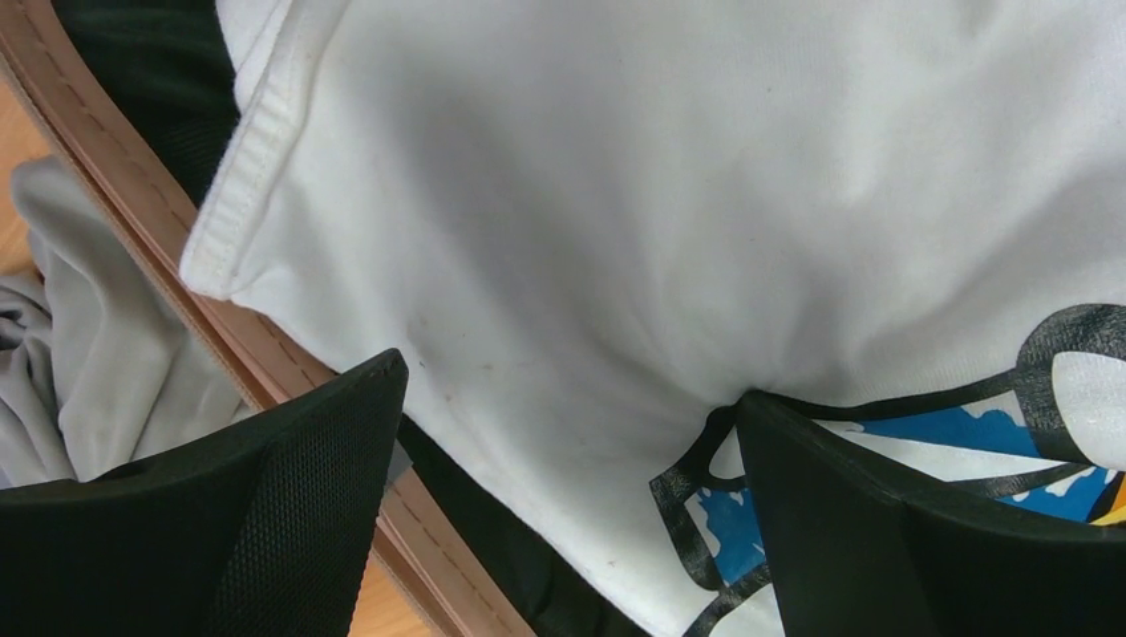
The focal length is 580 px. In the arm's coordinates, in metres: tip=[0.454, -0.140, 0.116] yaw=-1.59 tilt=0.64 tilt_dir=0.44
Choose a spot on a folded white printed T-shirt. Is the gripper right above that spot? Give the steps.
Folded white printed T-shirt: at (639, 201)
Where the gripper would land: (570, 395)
Gap right in the image ≈ 0.016 m
Gap up in the image ≈ 0.050 m
Image right, in the arm's axes = (cos(yaw), sin(yaw)) = (cos(-1.59), sin(-1.59)) = (-0.019, -1.000)
Image up, in the arm's axes = (-sin(yaw), cos(yaw)) = (1.000, -0.019)
Move = gap right × image right + gap up × image up = 0.016 × (-0.019, -1.000) + 0.050 × (1.000, -0.019) = (0.050, -0.017) m
Goal = tip + move = (0.454, -0.140) + (0.050, -0.017) = (0.504, -0.157) m
Length of the move = √(0.050² + (-0.017)²) = 0.053 m
Lined up (within 0.02 m)? 0.053 ≥ 0.02, so no
